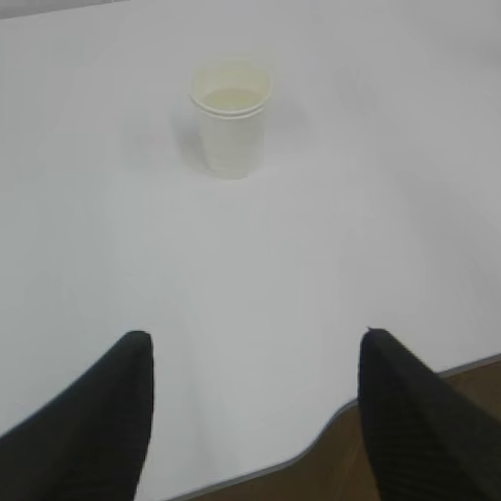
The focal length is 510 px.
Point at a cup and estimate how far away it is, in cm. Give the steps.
Pixel: (230, 94)
Edge pixels: (230, 60), (230, 177)
Size in the image = 177 − 60 = 117 px
Physical size ≈ 10.1 cm
Distance = focal length × physical size / size in the image = 510 × 10.1 / 117 = 44.0 cm
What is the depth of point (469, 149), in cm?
48.8
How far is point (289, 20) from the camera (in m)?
0.630
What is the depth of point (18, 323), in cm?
37.8
